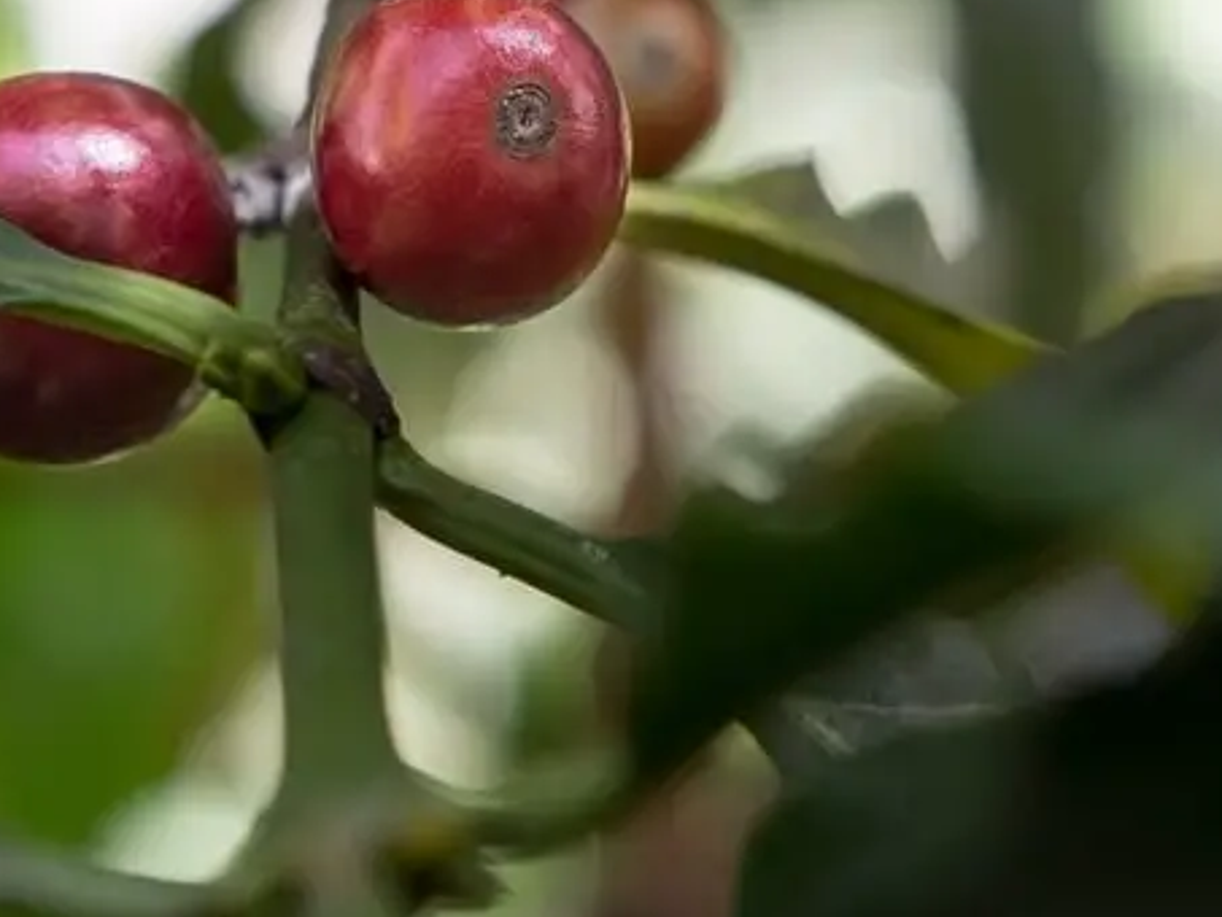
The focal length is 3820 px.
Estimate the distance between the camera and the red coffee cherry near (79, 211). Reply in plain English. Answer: The range from the camera to the red coffee cherry near (79, 211) is 150 millimeters.
